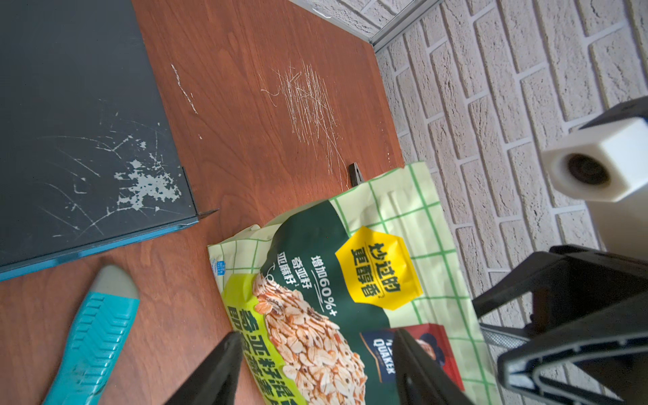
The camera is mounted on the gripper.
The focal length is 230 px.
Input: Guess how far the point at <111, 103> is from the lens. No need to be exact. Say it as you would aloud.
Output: seventeen centimetres
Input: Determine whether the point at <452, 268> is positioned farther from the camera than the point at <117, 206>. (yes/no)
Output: no
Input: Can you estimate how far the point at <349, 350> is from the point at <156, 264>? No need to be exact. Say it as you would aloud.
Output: eighteen centimetres
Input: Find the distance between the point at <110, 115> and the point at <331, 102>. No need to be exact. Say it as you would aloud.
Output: thirty-four centimetres
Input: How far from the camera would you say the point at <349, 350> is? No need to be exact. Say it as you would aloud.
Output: fifteen centimetres
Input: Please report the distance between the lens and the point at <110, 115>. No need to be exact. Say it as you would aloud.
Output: seventeen centimetres
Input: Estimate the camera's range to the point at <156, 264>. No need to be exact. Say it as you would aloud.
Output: twenty-one centimetres
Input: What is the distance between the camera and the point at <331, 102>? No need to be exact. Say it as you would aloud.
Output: forty-three centimetres
